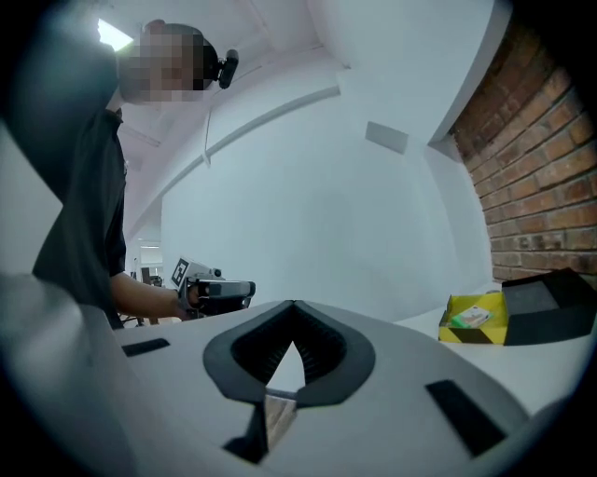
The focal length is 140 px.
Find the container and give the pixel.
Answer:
(494, 327)

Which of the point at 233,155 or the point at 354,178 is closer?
the point at 354,178

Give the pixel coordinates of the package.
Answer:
[470,318]

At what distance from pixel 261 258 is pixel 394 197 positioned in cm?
83.8

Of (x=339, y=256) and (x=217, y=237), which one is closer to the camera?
(x=339, y=256)

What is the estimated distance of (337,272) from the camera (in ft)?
2.33

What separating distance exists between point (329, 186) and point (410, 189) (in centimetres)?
44.5

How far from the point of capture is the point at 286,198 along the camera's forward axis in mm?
834

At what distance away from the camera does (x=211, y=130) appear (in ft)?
3.65

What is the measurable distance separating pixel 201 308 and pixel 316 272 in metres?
0.60

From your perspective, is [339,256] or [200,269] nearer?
[200,269]

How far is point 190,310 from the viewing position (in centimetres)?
21.6

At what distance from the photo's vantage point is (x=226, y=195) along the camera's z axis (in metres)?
1.00

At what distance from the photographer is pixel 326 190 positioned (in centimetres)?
76.1

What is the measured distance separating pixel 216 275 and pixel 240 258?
0.68 metres

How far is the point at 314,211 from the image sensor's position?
77.5 centimetres

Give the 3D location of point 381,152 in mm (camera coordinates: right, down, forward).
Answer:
(481, -473, 670)

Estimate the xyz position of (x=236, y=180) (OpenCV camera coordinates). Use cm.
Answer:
(-45.9, -41.0, 97.4)

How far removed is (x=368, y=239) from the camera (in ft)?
2.20
